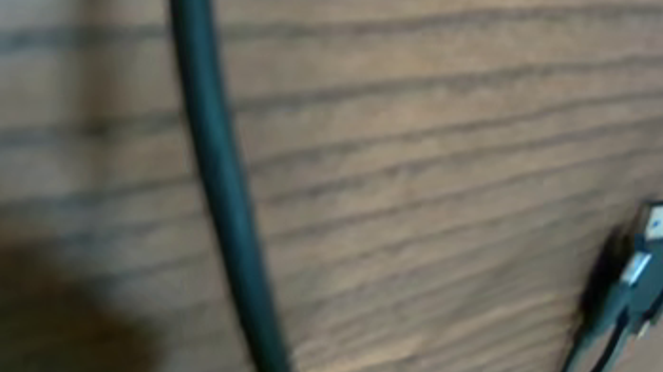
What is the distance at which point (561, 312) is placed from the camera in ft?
0.674

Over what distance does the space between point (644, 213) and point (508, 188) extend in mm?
86

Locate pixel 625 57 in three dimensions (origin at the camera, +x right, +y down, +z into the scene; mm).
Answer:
(69, -30, 150)

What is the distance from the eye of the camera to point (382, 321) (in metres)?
0.135

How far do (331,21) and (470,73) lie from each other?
3.6 centimetres

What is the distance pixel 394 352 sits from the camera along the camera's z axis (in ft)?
0.476

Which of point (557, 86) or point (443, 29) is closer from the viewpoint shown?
point (443, 29)

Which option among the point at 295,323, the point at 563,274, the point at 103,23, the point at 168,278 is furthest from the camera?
the point at 563,274

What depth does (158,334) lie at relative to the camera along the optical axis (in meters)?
0.094

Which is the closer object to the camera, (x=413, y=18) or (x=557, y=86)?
(x=413, y=18)

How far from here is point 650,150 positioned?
0.189 m

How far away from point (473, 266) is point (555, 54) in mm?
52

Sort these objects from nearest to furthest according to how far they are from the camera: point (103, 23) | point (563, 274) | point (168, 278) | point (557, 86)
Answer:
point (103, 23) < point (168, 278) < point (557, 86) < point (563, 274)

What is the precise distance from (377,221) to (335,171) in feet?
0.060

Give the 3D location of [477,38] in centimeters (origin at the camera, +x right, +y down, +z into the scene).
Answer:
(2.5, -2.6, 11.1)

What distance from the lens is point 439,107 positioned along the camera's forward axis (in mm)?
113

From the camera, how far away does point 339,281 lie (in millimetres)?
118

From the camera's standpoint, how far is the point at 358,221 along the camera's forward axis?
0.371 feet

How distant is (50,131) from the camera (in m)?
0.069

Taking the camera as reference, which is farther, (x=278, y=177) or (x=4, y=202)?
(x=278, y=177)

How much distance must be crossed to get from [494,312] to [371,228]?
0.072 meters

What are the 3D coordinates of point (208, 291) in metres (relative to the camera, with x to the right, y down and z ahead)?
(-0.020, 0.017, 0.097)
